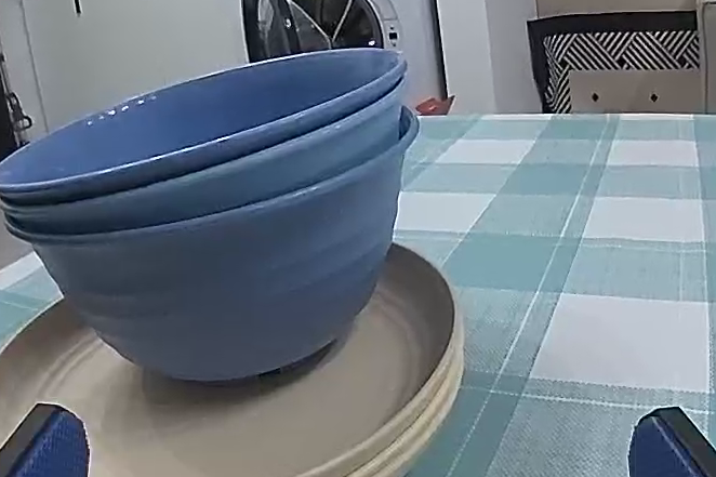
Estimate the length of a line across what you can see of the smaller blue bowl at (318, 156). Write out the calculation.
Physical size ~ 12.4 cm
Edge pixels: (29, 232), (398, 122)
Size in pixels = sqrt((398 - 29)**2 + (232 - 122)**2) = 385 px
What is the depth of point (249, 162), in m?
0.180
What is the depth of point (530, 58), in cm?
193.4
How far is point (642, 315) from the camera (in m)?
0.295
